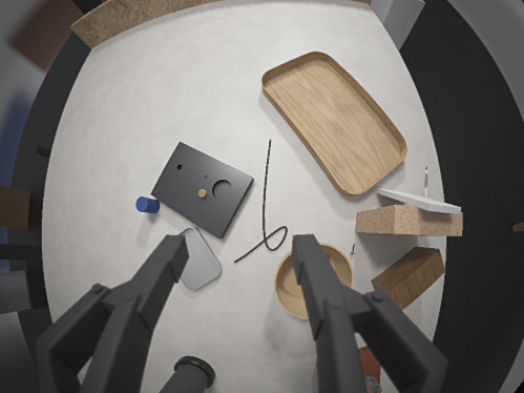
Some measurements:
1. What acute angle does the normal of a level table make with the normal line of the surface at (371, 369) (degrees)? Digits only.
0
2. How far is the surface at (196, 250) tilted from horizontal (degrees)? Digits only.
0
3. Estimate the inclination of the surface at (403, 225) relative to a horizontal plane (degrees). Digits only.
0
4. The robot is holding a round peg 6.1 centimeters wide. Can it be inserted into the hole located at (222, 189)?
no
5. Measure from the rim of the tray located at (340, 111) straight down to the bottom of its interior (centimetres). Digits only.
2.6
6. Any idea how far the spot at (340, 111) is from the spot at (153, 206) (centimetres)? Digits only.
41.0
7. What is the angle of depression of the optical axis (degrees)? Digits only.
81
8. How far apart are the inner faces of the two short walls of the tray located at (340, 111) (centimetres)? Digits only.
30.0
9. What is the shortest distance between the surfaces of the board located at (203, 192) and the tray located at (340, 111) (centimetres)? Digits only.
11.2
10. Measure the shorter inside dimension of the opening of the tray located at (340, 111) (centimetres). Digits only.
17.9
